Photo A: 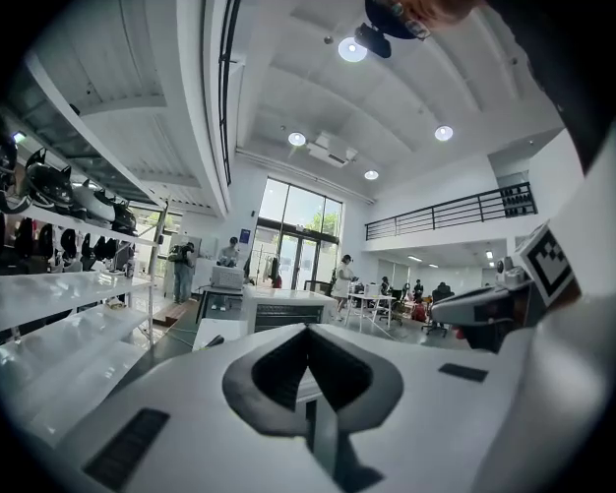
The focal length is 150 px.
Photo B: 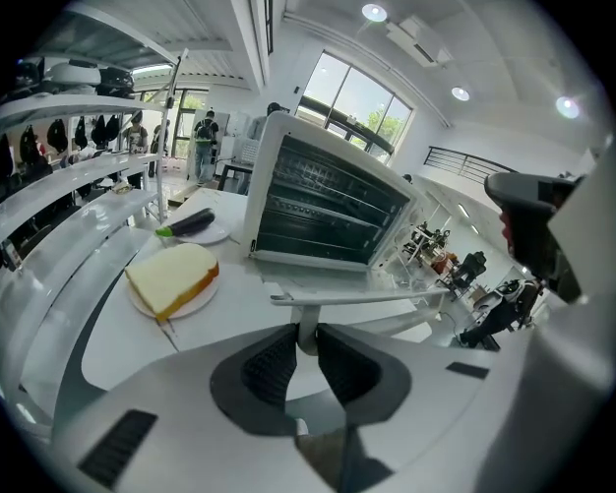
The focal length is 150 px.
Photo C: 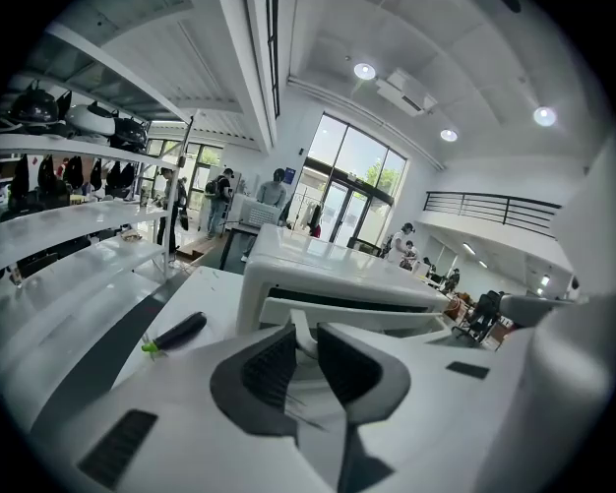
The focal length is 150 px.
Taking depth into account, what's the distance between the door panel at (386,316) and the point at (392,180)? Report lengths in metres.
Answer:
Estimated: 5.95 m.
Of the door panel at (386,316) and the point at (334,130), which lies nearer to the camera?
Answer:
I'd say the door panel at (386,316).
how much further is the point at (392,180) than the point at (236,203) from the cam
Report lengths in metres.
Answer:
Roughly 0.90 m farther from the camera.
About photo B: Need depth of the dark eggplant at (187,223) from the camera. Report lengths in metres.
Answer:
I'd estimate 0.27 m.
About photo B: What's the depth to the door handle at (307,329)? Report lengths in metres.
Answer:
The door handle at (307,329) sits about 0.10 m away.
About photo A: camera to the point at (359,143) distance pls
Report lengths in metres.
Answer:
That's 4.54 m.
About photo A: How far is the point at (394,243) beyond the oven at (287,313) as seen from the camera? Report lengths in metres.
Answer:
The gap is 4.53 m.
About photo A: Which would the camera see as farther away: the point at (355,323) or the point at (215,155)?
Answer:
The point at (355,323).
